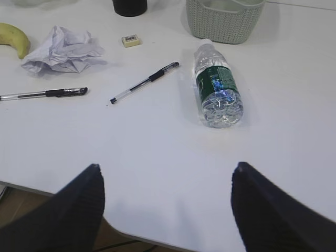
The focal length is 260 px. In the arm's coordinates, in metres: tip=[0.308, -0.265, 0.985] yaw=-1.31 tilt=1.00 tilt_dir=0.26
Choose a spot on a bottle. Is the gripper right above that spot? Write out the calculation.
Bottle: pixel (216, 87)
Where the gripper would land: (164, 237)
Gap right in the image ≈ 0.078 m
Gap up in the image ≈ 0.191 m
Image right, in the arm's axes = (cos(yaw), sin(yaw)) = (cos(-1.31), sin(-1.31)) = (0.258, -0.966)
Image up, in the arm's axes = (-sin(yaw), cos(yaw)) = (0.966, 0.258)
Move = gap right · image right + gap up · image up = 0.078 · (0.258, -0.966) + 0.191 · (0.966, 0.258) = (0.205, -0.026) m
Target = tip + move = (0.308, -0.265) + (0.205, -0.026) = (0.513, -0.291) m
Length of the move = √(0.205² + (-0.026)²) = 0.207 m
Lined up (within 0.02 m)? 0.207 ≥ 0.02, so no
